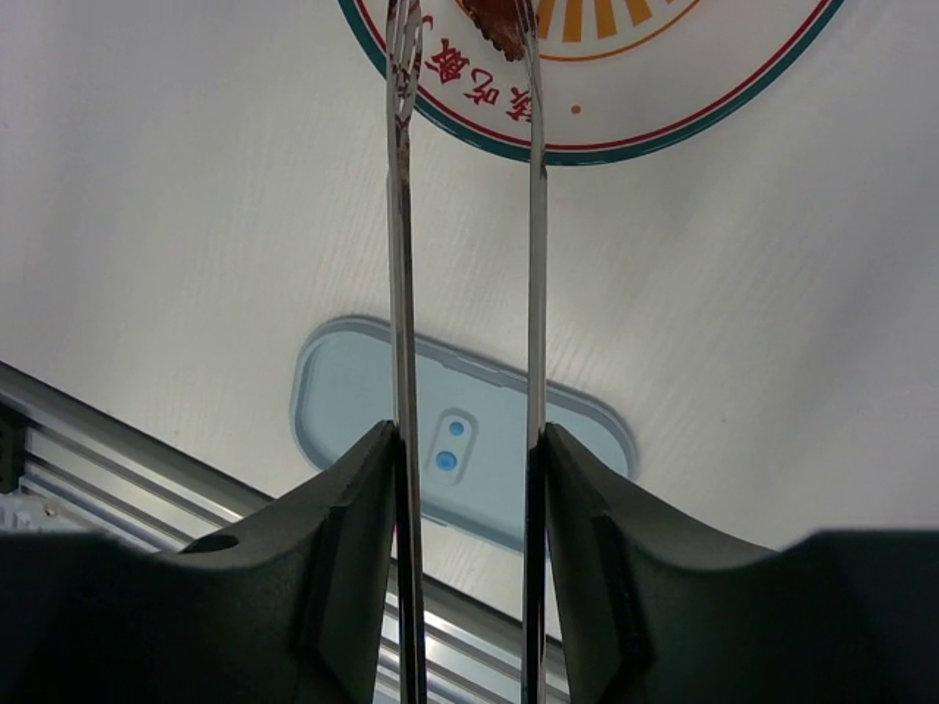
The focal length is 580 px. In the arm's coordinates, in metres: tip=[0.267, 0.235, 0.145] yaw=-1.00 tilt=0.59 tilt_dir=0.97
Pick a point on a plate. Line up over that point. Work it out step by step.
Plate: at (640, 74)
Where the gripper would land: (541, 310)
Gap right in the image: about 0.037 m
Gap up in the image: about 0.099 m
Image right, in the arm's axes = (cos(yaw), sin(yaw)) = (cos(-1.00), sin(-1.00)) = (0.540, -0.841)
Image up, in the arm's axes = (-sin(yaw), cos(yaw)) = (0.841, 0.540)
Move = gap right * image right + gap up * image up = 0.037 * (0.540, -0.841) + 0.099 * (0.841, 0.540) = (0.103, 0.022) m
Goal = tip + move = (0.267, 0.235) + (0.103, 0.022) = (0.370, 0.257) m
Distance to move = sqrt(0.103^2 + 0.022^2) = 0.105 m
Already lined up (within 0.02 m)? 0.105 >= 0.02, so no
